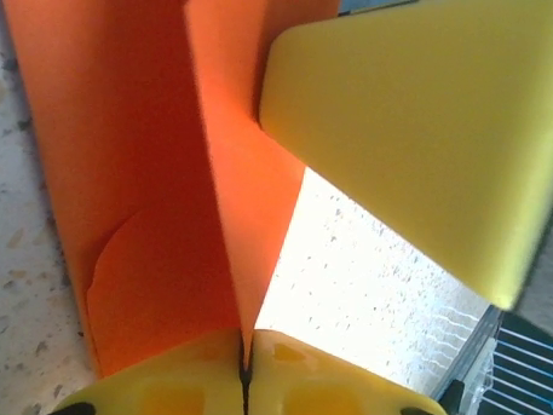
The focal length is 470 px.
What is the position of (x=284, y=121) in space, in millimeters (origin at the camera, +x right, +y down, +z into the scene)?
(1, -12, 67)

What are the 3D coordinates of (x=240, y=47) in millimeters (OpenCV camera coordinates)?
(-5, -23, 66)

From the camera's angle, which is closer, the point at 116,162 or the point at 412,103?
the point at 412,103

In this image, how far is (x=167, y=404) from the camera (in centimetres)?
7.2

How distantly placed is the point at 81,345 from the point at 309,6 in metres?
0.073

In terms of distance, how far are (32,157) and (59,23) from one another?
0.020m

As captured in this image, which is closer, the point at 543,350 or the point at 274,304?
the point at 274,304

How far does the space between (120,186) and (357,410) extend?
0.168 ft

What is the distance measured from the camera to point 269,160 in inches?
3.31

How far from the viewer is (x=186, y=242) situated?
0.095 m

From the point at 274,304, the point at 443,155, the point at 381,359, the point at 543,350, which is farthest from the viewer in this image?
the point at 543,350

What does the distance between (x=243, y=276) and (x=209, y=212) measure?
19 mm

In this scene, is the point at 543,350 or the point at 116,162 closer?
the point at 116,162

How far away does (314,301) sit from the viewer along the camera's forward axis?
0.162m

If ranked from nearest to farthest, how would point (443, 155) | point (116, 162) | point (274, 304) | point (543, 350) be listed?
1. point (443, 155)
2. point (116, 162)
3. point (274, 304)
4. point (543, 350)

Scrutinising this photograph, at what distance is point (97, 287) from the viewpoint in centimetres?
8.2

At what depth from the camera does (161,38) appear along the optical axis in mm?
76

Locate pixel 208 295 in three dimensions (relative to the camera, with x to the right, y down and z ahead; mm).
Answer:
(-15, 19, 103)

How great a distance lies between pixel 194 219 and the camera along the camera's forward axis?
9.5 centimetres

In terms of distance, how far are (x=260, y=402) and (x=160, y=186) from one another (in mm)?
42

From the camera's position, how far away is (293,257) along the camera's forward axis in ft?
0.464

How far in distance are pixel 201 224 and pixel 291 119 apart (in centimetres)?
3.9

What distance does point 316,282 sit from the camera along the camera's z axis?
0.160 meters
